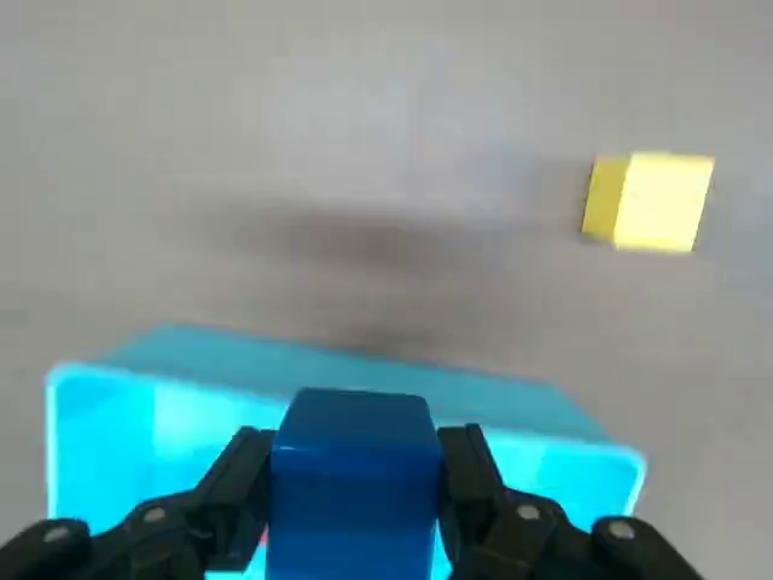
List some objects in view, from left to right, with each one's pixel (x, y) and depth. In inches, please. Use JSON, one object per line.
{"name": "light blue plastic bin", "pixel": [144, 419], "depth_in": 13.2}
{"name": "yellow cube", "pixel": [654, 201], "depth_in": 10.6}

